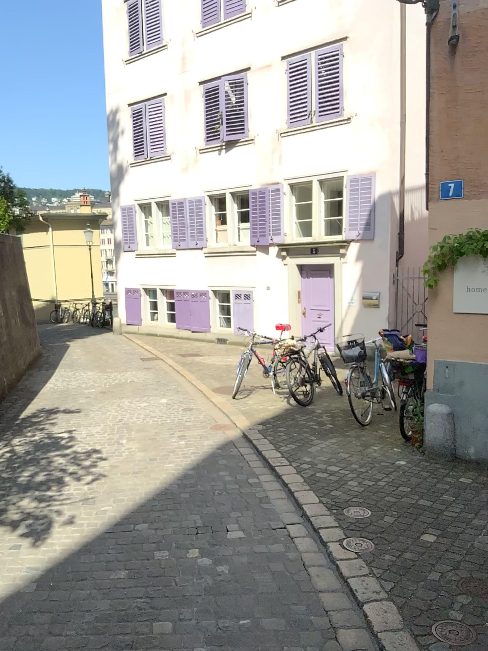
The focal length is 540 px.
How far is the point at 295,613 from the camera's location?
2670mm

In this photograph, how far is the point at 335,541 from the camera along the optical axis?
3.36 m

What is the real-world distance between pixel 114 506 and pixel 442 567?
2260mm

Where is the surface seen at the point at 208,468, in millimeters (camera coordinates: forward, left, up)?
(4801, 323, -1273)

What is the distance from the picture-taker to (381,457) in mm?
4953

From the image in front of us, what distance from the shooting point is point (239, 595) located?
2.82 metres

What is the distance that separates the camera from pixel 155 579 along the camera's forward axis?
2.96 metres

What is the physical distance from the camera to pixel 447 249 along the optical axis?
15.6 feet

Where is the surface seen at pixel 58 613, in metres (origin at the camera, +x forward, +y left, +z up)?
(2.64, 0.91, -1.40)

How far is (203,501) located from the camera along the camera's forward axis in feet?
13.4

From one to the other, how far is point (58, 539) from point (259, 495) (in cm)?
148

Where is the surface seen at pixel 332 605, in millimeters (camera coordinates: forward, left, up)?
(2723, -440, -1409)

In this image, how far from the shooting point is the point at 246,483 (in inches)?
174

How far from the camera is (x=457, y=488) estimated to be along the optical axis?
4.20 metres
